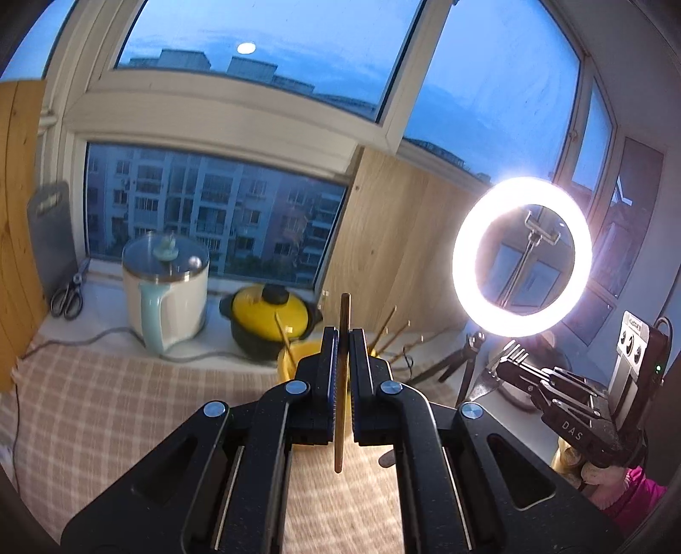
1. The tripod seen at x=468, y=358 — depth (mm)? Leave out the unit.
429
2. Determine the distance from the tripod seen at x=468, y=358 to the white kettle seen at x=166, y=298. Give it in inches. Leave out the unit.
20.7
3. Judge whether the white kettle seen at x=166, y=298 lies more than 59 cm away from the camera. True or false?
False
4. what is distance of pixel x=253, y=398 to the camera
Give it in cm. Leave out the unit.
37.8
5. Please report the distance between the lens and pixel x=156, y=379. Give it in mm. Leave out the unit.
321
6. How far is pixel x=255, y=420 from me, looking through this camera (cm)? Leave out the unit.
6.2
